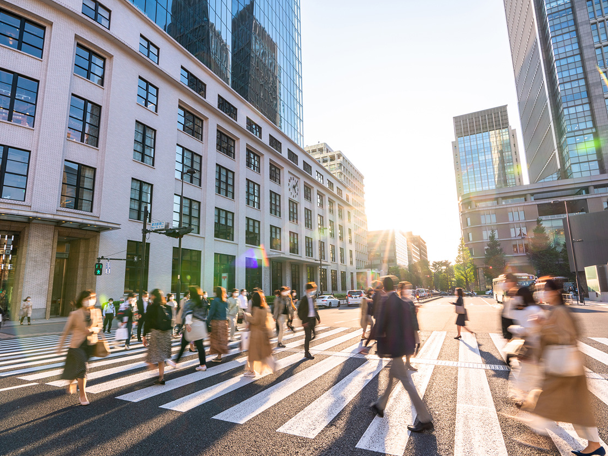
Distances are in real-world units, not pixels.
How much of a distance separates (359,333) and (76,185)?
1911 centimetres

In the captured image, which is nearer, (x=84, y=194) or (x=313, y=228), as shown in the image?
(x=84, y=194)

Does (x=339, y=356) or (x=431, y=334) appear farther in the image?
(x=431, y=334)

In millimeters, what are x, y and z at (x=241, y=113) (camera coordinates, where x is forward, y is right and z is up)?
(36565, -6868, 12623)

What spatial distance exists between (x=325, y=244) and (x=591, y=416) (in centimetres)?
5135

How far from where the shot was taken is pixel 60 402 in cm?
549

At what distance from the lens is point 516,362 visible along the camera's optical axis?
6.58 metres

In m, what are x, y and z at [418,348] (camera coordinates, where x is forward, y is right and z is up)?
(9.68, 3.32, -3.50)

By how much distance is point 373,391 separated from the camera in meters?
5.94

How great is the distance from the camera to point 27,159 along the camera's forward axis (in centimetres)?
1865

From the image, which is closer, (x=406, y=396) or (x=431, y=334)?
(x=406, y=396)

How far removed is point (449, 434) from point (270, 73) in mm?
47413

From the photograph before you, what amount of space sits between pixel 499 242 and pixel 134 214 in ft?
262

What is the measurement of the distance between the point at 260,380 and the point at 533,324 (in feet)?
16.3

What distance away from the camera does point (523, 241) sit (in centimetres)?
7603

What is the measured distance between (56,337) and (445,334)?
1653 centimetres

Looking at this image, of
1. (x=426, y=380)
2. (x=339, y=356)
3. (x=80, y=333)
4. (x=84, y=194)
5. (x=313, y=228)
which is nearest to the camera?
(x=80, y=333)

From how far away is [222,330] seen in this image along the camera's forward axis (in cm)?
821

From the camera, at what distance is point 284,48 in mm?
49420

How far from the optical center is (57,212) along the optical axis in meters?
19.0

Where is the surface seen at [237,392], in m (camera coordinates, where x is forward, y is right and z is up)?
(5.97, -1.20, -2.94)

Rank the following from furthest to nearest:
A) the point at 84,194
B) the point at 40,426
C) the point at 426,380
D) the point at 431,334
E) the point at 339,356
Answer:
the point at 84,194
the point at 431,334
the point at 339,356
the point at 426,380
the point at 40,426

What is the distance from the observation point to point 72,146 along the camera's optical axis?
810 inches
